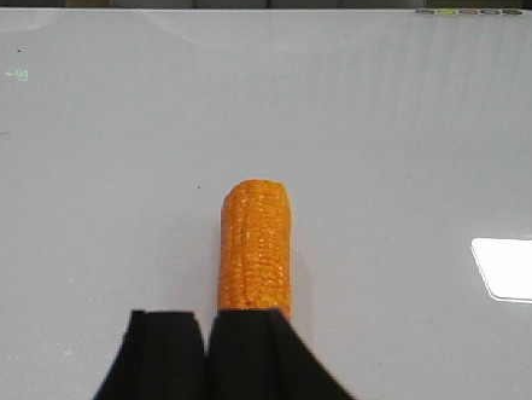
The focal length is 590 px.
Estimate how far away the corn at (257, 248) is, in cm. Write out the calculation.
Physical size ≈ 3.9 cm
Edge pixels: (221, 248), (290, 249)
Size in pixels = sqrt((290 - 221)^2 + (249 - 248)^2) = 69 px
Depth = focal length * physical size / size in pixels = 590 * 3.9 / 69 = 33.3 cm
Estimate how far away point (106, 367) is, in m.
0.31
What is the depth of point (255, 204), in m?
0.35
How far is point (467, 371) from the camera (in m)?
0.30
